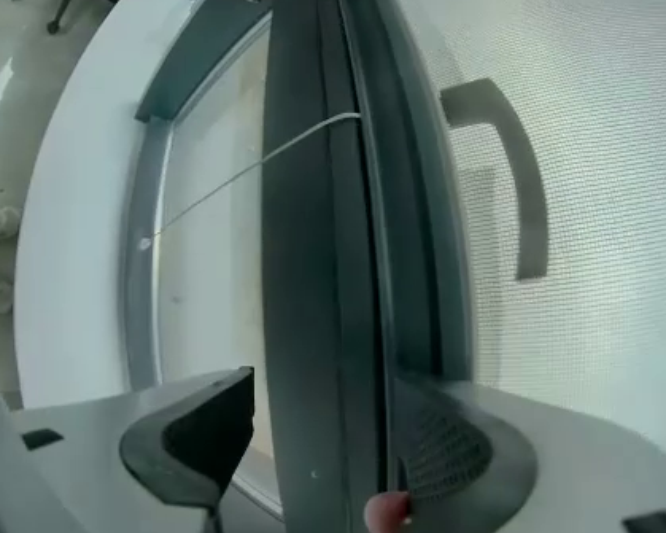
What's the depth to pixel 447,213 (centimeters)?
11.0 centimeters from the camera.
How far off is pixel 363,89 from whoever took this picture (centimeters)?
The camera is 12.5 centimeters from pixel 363,89.
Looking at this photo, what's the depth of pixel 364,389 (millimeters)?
Pixel 364,389 sits about 119 millimeters away.
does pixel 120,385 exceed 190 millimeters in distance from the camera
Yes.
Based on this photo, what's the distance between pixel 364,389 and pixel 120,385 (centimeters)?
About 68.3 centimeters apart.
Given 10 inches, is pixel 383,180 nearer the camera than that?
Yes.
